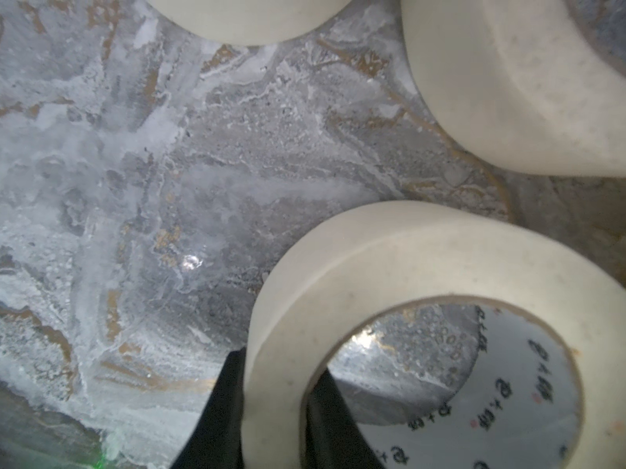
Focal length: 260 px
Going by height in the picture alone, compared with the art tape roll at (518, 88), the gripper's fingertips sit lower.
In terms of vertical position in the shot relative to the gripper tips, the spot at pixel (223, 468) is further down.
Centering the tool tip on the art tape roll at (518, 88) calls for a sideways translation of 5.7 cm right.
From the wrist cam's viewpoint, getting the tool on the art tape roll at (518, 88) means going up.
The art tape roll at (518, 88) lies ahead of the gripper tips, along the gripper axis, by 0.6 cm.
